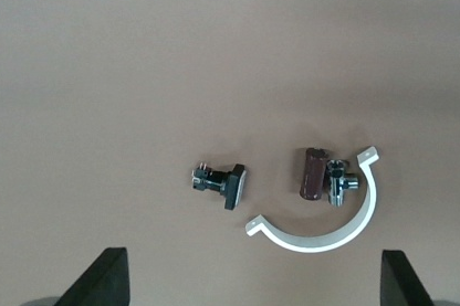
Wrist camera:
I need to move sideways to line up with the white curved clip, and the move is 3.7 cm right.
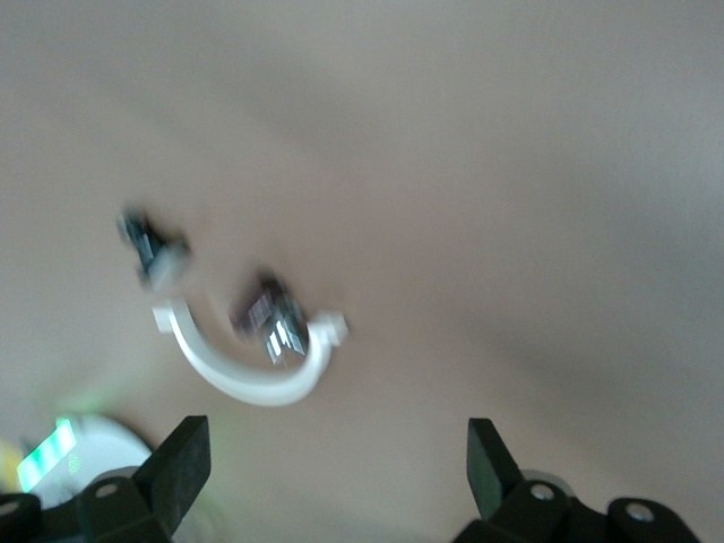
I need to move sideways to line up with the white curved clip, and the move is 10.6 cm left.
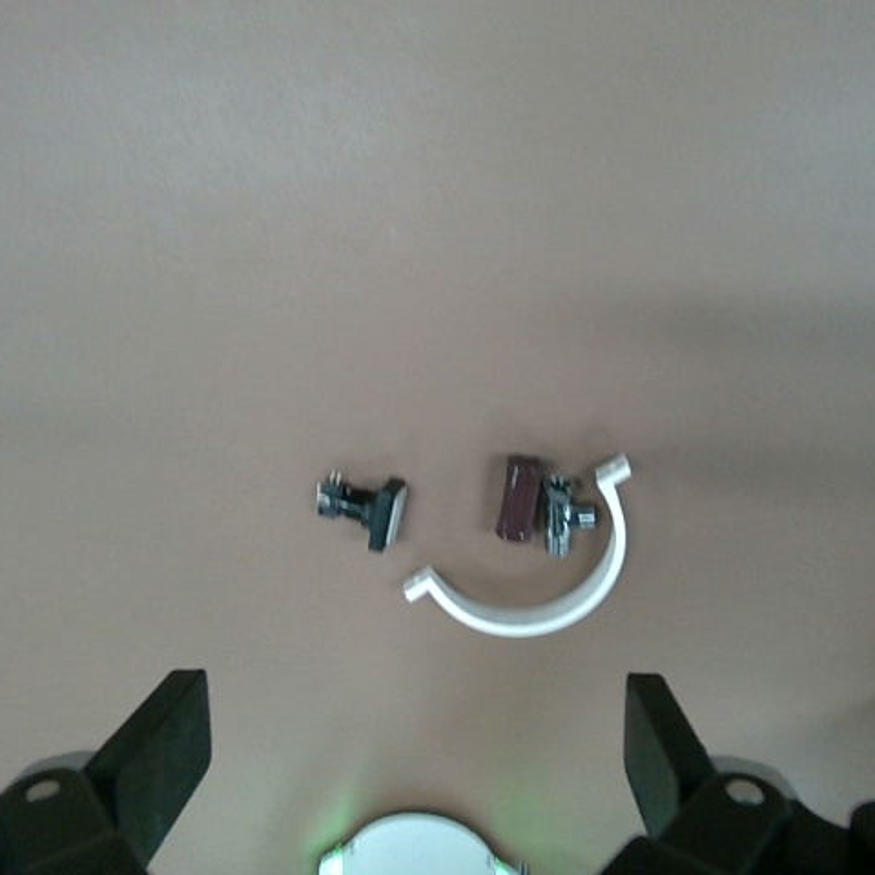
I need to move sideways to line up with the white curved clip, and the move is 8.9 cm right.
